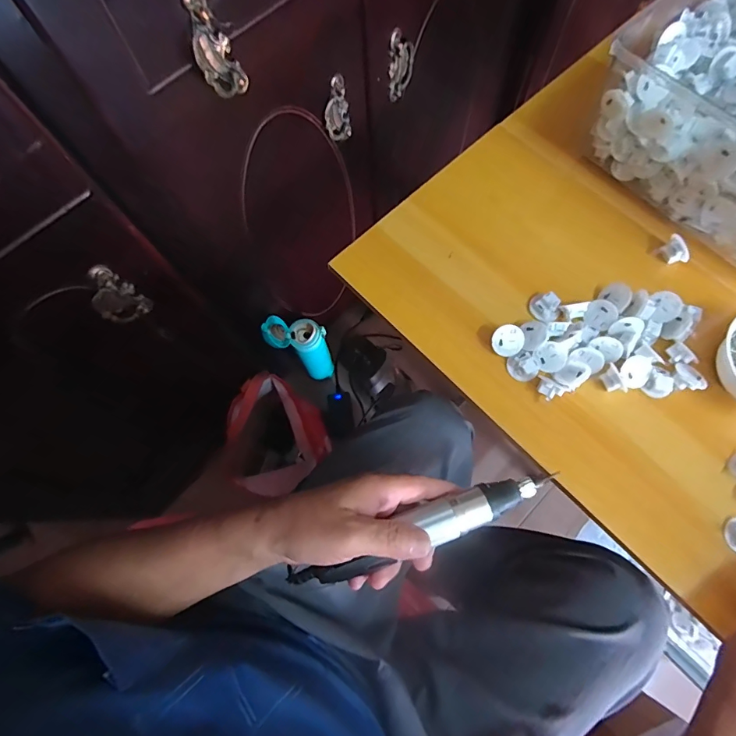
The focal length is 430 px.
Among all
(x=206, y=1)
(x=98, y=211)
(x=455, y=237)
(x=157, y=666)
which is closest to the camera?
(x=157, y=666)

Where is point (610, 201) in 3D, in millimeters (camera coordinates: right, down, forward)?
(286, -196, 512)

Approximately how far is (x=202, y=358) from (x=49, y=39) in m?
0.596

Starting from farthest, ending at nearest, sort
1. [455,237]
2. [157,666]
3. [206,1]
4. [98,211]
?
1. [455,237]
2. [98,211]
3. [206,1]
4. [157,666]

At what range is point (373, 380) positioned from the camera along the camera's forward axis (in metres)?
0.883

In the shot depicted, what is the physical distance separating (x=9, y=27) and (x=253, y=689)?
0.485 meters

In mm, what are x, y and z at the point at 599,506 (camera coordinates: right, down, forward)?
(219, 131, 410)

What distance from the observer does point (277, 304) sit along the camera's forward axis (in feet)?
2.707

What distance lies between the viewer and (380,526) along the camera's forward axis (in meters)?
0.305

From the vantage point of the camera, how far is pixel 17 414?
0.576 meters

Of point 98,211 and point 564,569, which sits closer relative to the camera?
point 98,211

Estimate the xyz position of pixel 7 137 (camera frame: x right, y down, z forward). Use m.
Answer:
(-0.237, -0.151, 0.285)

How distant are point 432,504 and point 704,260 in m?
0.425

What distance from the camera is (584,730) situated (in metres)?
0.395

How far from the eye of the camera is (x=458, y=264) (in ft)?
1.650

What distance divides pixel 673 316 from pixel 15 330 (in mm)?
693

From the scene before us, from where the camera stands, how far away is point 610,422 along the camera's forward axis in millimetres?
439

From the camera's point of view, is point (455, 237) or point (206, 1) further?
point (455, 237)

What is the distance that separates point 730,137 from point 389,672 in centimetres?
59.9

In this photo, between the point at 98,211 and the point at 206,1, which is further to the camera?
the point at 98,211

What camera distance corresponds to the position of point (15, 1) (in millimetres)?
273

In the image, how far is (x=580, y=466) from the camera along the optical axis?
0.426m

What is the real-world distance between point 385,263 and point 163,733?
43.3cm
